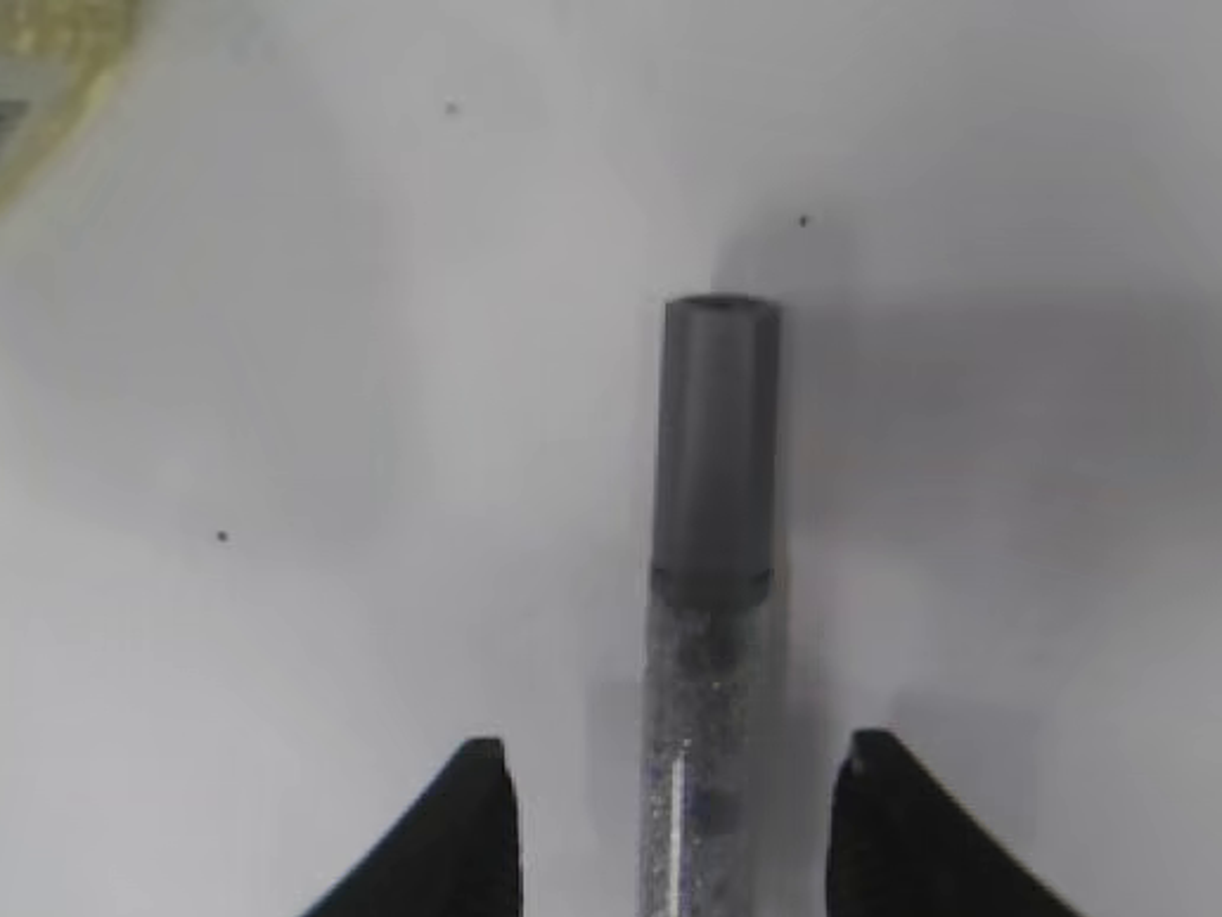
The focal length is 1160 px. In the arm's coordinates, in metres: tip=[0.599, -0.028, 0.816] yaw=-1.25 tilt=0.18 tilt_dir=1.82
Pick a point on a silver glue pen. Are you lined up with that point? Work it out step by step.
Silver glue pen: pixel (716, 432)
Where the gripper would land: (678, 727)
Gap right in the image ~ 0.002 m
Gap up in the image ~ 0.033 m
Image right, in the arm's axes = (cos(yaw), sin(yaw)) = (cos(-1.25), sin(-1.25)) = (0.315, -0.949)
Image up, in the arm's axes = (-sin(yaw), cos(yaw)) = (0.949, 0.315)
Move = gap right * image right + gap up * image up = 0.002 * (0.315, -0.949) + 0.033 * (0.949, 0.315) = (0.032, 0.008) m
New position = tip + move = (0.599, -0.028) + (0.032, 0.008) = (0.631, -0.020) m
Length of the move = sqrt(0.032**2 + 0.008**2) = 0.033 m
Lined up (within 0.02 m)? 0.033 >= 0.02, so no
